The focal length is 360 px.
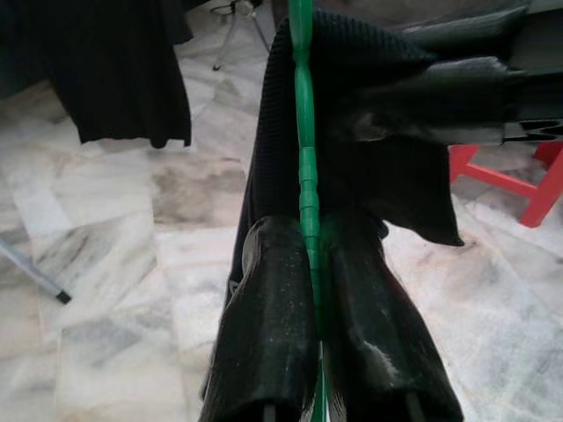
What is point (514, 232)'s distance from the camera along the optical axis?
110.2 cm

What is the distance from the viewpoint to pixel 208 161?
124.5cm

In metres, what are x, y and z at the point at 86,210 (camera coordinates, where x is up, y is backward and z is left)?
(0.004, -1.106, 0.616)

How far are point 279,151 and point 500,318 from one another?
1.037m

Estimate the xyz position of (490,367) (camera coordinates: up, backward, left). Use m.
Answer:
(-0.373, -0.857, -0.493)

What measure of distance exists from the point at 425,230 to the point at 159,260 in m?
0.936

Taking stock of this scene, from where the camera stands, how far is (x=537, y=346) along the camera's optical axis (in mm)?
893

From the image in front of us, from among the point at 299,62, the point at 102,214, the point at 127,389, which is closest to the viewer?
the point at 299,62

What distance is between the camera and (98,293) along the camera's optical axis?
36.83 inches

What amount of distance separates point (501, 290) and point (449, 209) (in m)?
1.009

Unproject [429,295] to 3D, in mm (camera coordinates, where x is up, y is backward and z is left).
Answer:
(-227, -965, -390)

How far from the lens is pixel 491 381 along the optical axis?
83.8 cm

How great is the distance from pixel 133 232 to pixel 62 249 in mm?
197

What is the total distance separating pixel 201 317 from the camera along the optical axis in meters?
0.899

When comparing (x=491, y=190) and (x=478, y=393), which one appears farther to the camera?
(x=491, y=190)

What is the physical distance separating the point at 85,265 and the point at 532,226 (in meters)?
1.333

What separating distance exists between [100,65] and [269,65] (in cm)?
109.1

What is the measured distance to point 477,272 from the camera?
1015 millimetres

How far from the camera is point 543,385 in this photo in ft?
2.749

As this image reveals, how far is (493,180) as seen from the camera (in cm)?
106.7

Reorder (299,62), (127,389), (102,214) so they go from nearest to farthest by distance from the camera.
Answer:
(299,62)
(127,389)
(102,214)

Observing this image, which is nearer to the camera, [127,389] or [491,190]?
[127,389]

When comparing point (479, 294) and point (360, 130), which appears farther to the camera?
point (479, 294)
